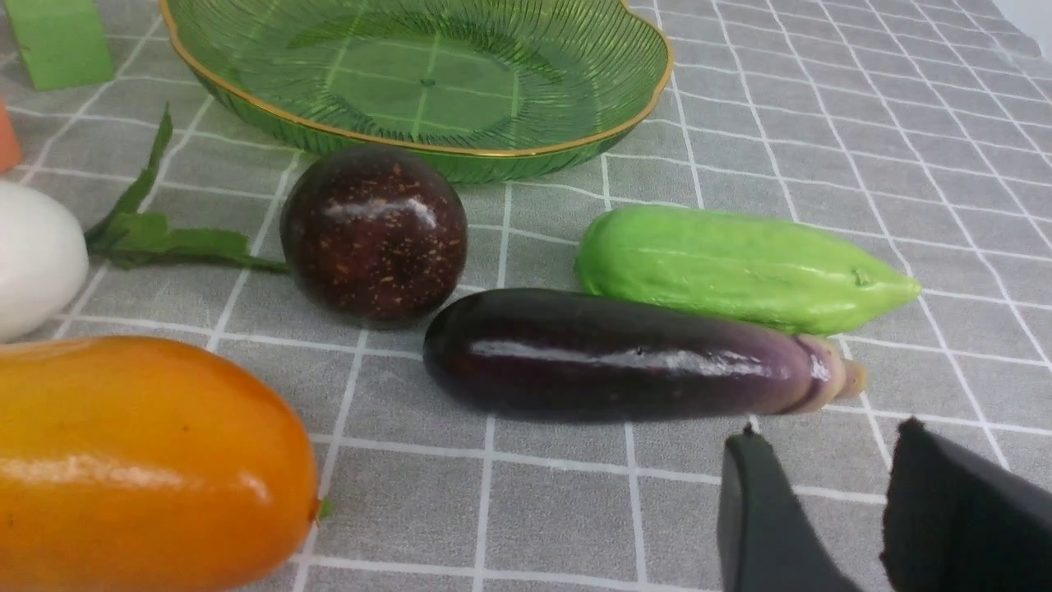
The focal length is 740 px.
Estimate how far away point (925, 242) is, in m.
0.375
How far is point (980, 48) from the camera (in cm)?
57.6
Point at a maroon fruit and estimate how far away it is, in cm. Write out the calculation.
Pixel: (374, 234)
Endpoints: (288, 195), (461, 273)
Apparent span = sqrt((461 - 288)^2 + (273 - 195)^2) = 190 px
True span ≈ 6.2 cm
Distance = focal length * true span / apparent span = 740 * 6.2 / 190 = 24.1 cm
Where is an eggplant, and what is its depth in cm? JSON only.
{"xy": [625, 358], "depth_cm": 24.1}
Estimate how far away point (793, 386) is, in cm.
26.0
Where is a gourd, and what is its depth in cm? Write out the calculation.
Pixel: (731, 267)
Endpoints: (584, 236), (912, 301)
Apparent span = sqrt((912 - 584)^2 + (301 - 236)^2) = 334 px
True span ≈ 13.3 cm
Distance = focal length * true span / apparent span = 740 * 13.3 / 334 = 29.5 cm
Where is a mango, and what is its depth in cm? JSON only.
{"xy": [140, 460], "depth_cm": 16.0}
